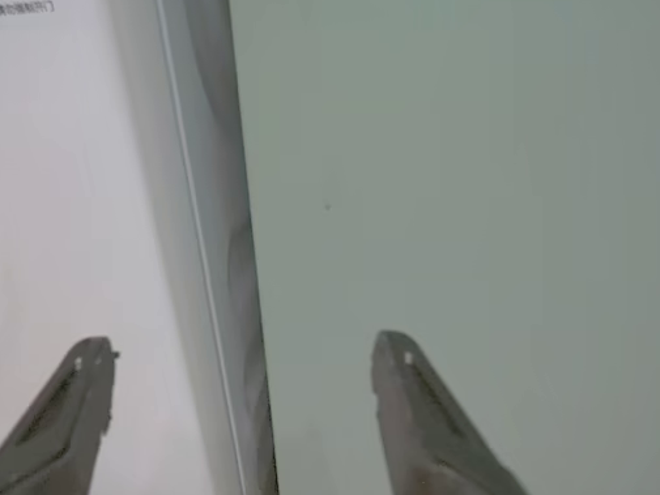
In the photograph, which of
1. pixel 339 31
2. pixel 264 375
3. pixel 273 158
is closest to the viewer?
pixel 339 31

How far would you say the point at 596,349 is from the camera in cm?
29.5

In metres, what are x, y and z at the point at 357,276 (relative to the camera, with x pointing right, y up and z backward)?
(0.011, -0.013, -0.276)

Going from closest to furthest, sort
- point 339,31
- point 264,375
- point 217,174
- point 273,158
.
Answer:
point 339,31 → point 273,158 → point 217,174 → point 264,375

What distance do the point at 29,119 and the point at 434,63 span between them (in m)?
0.149

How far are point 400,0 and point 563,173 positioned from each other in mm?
88

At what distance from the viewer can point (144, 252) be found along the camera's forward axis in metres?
0.267

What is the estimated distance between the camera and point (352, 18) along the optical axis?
0.699 feet

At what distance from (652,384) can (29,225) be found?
0.284 metres

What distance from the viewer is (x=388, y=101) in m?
0.230

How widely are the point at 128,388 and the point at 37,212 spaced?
11.1cm

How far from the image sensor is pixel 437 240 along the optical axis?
0.264m

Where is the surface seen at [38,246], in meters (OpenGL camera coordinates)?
(-0.128, 0.000, -0.268)

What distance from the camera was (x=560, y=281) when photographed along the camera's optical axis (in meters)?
0.274

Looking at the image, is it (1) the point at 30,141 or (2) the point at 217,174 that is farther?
(2) the point at 217,174

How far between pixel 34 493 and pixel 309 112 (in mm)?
182

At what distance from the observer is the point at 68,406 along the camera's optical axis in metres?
0.083

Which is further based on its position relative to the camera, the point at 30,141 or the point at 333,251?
the point at 333,251

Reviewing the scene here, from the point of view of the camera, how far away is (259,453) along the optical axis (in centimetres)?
40.4

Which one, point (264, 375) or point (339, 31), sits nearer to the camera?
point (339, 31)

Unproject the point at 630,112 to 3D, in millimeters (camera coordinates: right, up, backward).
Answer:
(100, 45, -231)

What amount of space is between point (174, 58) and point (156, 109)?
21 millimetres

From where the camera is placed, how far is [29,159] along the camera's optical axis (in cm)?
24.2
